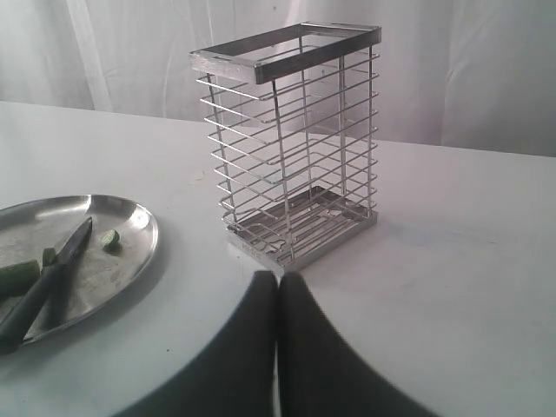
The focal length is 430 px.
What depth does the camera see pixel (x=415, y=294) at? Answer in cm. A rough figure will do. About 38 centimeters.
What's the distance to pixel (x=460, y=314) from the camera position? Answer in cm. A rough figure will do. About 36 centimeters.
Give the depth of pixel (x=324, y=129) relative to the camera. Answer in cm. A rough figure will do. About 81 centimeters.
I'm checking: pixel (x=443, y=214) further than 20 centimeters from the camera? Yes.
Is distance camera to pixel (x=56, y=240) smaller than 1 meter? Yes.
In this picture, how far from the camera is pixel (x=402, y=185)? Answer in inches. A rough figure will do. About 22 inches.
